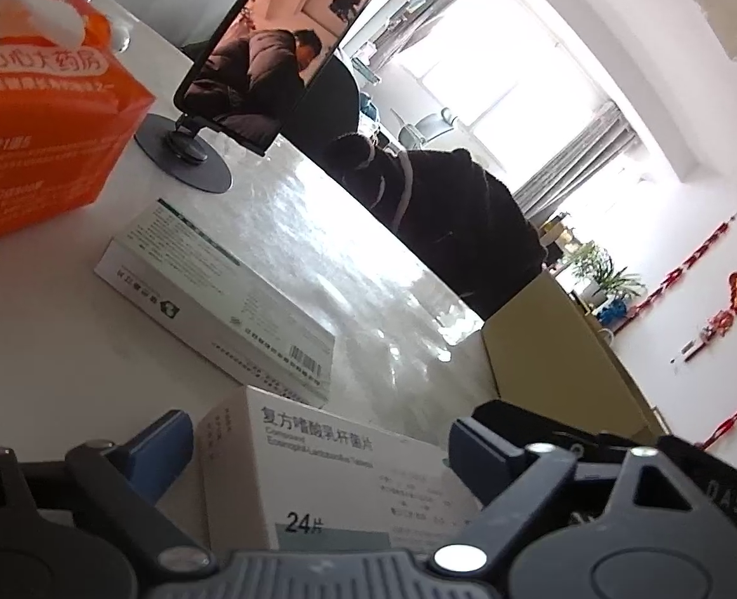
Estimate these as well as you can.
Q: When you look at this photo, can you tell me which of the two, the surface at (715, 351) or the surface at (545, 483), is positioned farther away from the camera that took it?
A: The surface at (715, 351).
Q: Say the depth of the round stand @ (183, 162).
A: 11.4 inches.
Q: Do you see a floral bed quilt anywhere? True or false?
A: False.
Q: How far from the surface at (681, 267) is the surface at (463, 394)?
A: 138.8 inches.
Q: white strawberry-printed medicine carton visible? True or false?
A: False.
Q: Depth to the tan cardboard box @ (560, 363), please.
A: 16.2 inches.
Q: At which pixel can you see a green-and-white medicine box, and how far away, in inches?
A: (218, 312), 7.2 inches
